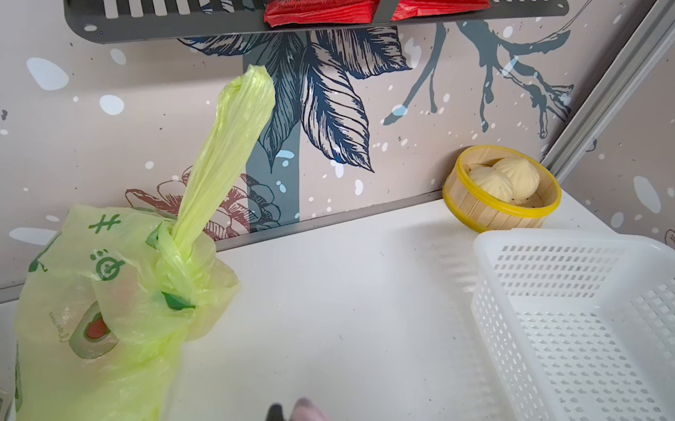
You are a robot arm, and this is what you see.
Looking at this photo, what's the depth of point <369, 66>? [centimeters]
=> 48.5 centimeters or so.
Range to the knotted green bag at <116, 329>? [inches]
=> Roughly 8.6 inches.
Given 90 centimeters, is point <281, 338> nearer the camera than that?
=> Yes
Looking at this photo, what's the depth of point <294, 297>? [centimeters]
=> Roughly 45.3 centimeters.
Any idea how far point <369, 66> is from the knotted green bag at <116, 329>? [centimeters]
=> About 42.3 centimeters, straight-line.
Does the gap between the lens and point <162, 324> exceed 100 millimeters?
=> Yes
